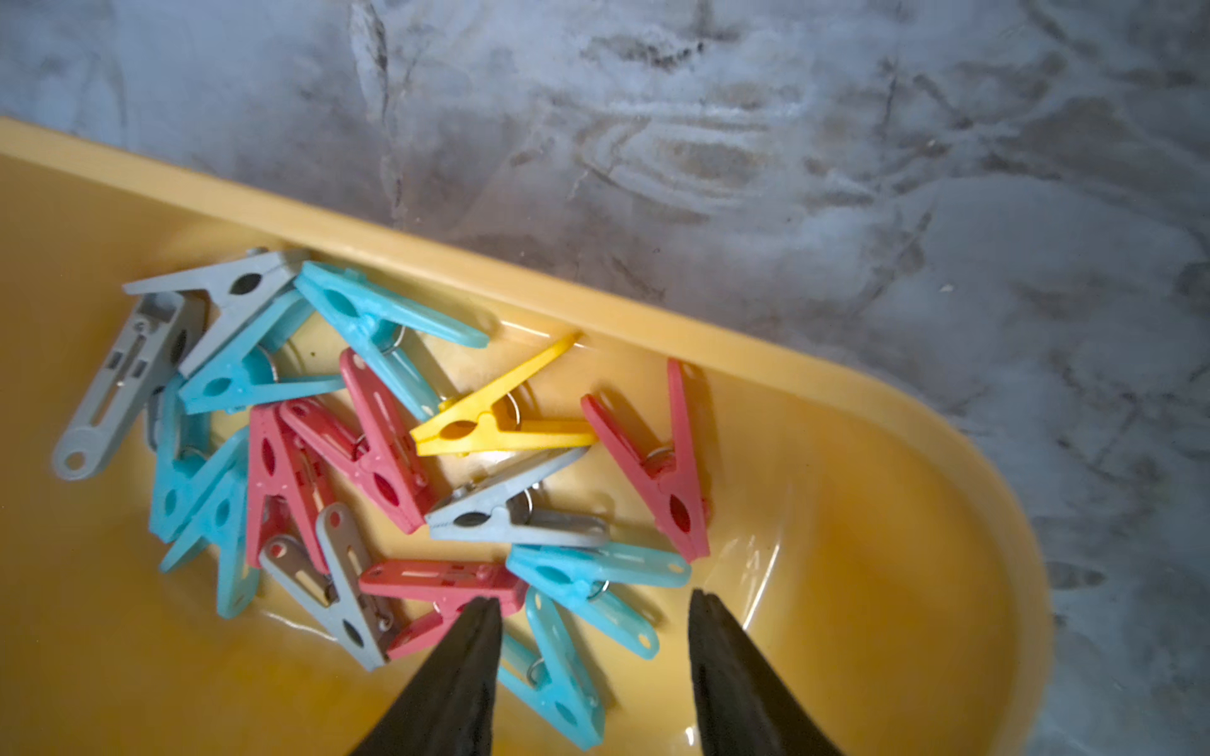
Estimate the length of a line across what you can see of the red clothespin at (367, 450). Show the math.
Physical size ≈ 2.5 cm
Edge pixels: (342, 473), (402, 419)
Size in the image = √((402 − 342)² + (473 − 419)²) = 81 px
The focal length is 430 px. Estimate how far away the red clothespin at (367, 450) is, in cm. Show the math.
Distance from the camera = focal length × physical size ÷ size in the image = 430 × 2.5 ÷ 81 = 13.3 cm
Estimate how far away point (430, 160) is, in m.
0.127
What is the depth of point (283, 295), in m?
0.124
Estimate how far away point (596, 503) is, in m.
0.138
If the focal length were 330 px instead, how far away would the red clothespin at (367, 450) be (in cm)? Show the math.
Distance from the camera = focal length × physical size ÷ size in the image = 330 × 2.5 ÷ 81 = 10.2 cm
